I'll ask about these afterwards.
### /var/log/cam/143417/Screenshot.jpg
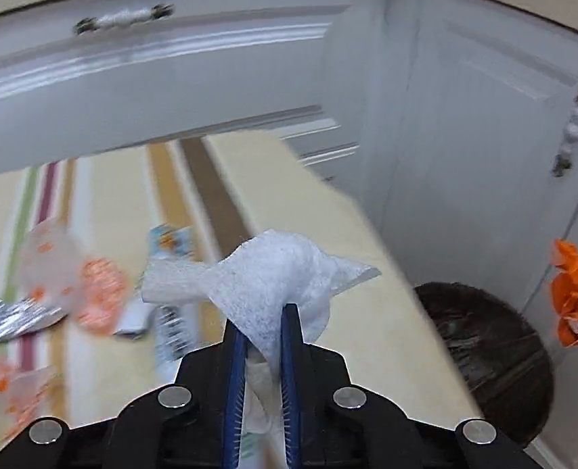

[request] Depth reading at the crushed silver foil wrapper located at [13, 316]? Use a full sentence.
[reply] The range from the camera to the crushed silver foil wrapper located at [13, 316] is 21.1 centimetres.
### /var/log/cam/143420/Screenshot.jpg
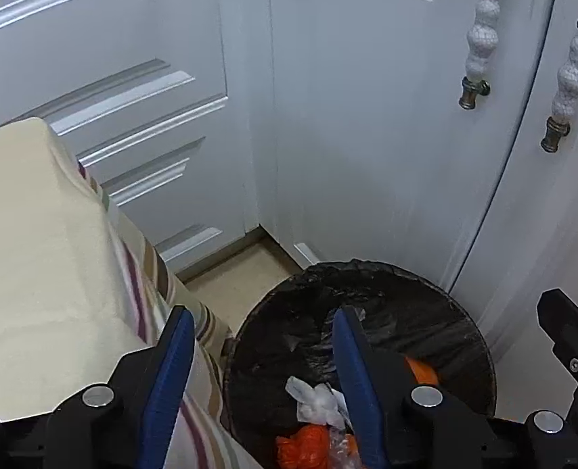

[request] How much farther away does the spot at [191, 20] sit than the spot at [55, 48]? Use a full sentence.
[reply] Seen from the camera, the spot at [191, 20] lies further off than the spot at [55, 48] by about 9.2 centimetres.
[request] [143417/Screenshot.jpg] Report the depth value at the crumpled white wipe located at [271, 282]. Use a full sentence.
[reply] Relative to the camera, the crumpled white wipe located at [271, 282] sits at a depth of 12.8 centimetres.
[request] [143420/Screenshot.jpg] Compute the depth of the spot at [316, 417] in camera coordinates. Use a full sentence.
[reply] From the look of it, the spot at [316, 417] is 40.0 centimetres from the camera.
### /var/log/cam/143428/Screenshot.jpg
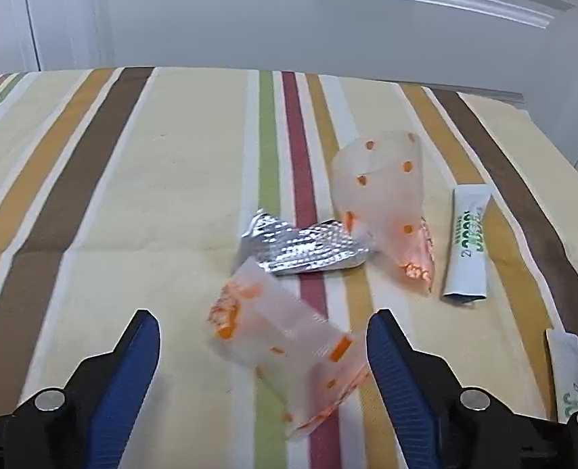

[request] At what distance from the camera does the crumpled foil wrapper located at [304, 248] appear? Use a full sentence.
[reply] From where the picture was taken, the crumpled foil wrapper located at [304, 248] is about 18.9 centimetres away.
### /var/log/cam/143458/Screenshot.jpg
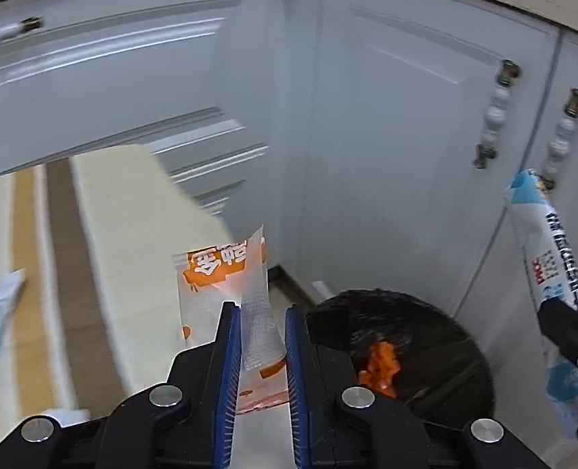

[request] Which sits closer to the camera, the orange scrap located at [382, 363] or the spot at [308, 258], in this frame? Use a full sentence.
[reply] Looking at the orange scrap located at [382, 363] and the spot at [308, 258], the camera sits closer to the orange scrap located at [382, 363].
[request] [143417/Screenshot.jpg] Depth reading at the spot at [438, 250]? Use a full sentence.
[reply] Measured from the camera, the spot at [438, 250] is 68.8 centimetres away.
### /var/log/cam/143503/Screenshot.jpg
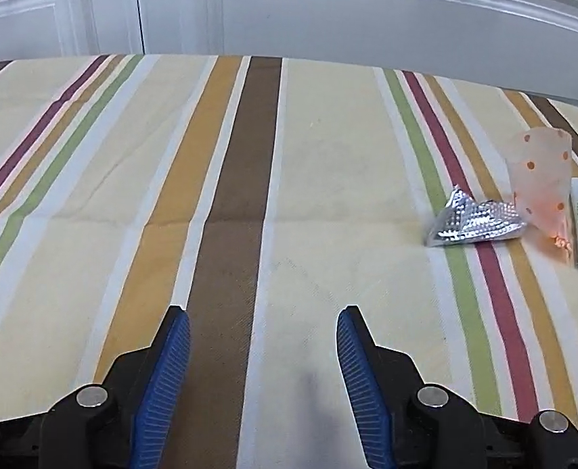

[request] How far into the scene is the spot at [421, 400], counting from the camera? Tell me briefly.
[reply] The spot at [421, 400] sits 8.0 centimetres from the camera.
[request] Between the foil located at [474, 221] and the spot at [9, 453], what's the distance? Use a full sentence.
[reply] The estimated distance from the spot at [9, 453] to the foil located at [474, 221] is 21.7 centimetres.
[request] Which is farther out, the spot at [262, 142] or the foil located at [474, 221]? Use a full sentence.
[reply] Of the two, the spot at [262, 142] and the foil located at [474, 221], the farther is the spot at [262, 142].
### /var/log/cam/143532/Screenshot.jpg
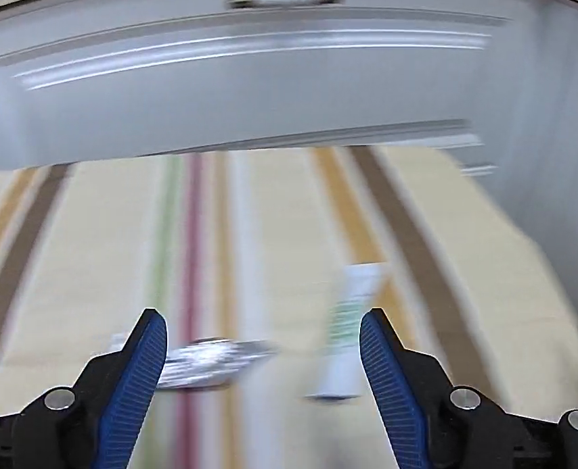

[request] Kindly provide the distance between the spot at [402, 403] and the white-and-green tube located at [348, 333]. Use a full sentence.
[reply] Taking depth into account, the spot at [402, 403] and the white-and-green tube located at [348, 333] are 13.1 centimetres apart.
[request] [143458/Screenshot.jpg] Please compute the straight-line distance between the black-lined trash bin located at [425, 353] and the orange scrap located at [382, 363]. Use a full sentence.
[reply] The segment joining the black-lined trash bin located at [425, 353] and the orange scrap located at [382, 363] has a length of 6.0 centimetres.
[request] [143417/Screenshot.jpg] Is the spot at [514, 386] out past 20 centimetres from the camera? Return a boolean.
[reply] true
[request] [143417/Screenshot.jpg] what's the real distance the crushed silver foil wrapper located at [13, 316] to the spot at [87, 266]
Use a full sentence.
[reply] A straight line from the crushed silver foil wrapper located at [13, 316] to the spot at [87, 266] would be 5.8 centimetres long.
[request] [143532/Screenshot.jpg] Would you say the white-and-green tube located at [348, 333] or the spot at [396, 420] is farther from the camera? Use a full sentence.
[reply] Comparing the spot at [396, 420] and the white-and-green tube located at [348, 333], the more distant object is the white-and-green tube located at [348, 333].
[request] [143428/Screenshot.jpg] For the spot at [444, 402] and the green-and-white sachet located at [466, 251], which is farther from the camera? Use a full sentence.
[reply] Between the spot at [444, 402] and the green-and-white sachet located at [466, 251], the more distant from the lens is the green-and-white sachet located at [466, 251].
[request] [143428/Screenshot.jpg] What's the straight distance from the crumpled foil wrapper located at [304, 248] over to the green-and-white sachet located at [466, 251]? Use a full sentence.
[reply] The actual distance between the crumpled foil wrapper located at [304, 248] and the green-and-white sachet located at [466, 251] is close to 8.4 centimetres.
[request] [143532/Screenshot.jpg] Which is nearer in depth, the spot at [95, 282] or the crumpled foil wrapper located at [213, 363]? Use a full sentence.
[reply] In the depth comparison of the spot at [95, 282] and the crumpled foil wrapper located at [213, 363], the closer one is the crumpled foil wrapper located at [213, 363].
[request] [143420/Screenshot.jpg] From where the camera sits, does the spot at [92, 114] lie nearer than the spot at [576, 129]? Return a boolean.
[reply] false
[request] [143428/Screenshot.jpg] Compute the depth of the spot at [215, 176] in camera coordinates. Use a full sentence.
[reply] The image puts the spot at [215, 176] at a depth of 23.9 centimetres.
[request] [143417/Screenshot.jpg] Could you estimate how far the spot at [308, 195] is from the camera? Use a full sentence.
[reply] Measured from the camera, the spot at [308, 195] is 34.4 centimetres away.
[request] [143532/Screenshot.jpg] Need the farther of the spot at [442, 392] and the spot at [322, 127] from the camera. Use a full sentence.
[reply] Comparing the spot at [322, 127] and the spot at [442, 392], the more distant object is the spot at [322, 127].
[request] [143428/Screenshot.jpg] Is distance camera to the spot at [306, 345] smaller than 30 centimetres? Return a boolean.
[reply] true
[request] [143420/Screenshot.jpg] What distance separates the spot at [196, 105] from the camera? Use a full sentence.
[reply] Looking through the camera, the spot at [196, 105] is about 57.1 centimetres away.
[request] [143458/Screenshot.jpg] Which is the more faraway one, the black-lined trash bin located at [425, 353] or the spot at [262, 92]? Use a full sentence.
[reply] Out of the black-lined trash bin located at [425, 353] and the spot at [262, 92], the one further from the camera is the spot at [262, 92].
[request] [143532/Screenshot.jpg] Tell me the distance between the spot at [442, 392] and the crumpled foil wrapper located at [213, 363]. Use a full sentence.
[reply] The 3D distance between the spot at [442, 392] and the crumpled foil wrapper located at [213, 363] comes to 13.8 centimetres.
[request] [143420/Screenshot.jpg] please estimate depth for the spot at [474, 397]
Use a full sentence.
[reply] The camera is separated from the spot at [474, 397] by 37.1 centimetres.
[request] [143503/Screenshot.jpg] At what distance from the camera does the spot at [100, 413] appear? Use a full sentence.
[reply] In camera coordinates, the spot at [100, 413] has a depth of 7.3 centimetres.
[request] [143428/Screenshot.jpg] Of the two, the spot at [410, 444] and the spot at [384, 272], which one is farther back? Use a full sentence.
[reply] Comparing how far the spot at [410, 444] and the spot at [384, 272] are from the camera, the farther is the spot at [384, 272].
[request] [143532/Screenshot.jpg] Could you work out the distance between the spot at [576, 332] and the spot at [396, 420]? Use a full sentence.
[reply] The direct distance between the spot at [576, 332] and the spot at [396, 420] works out to 21.1 centimetres.
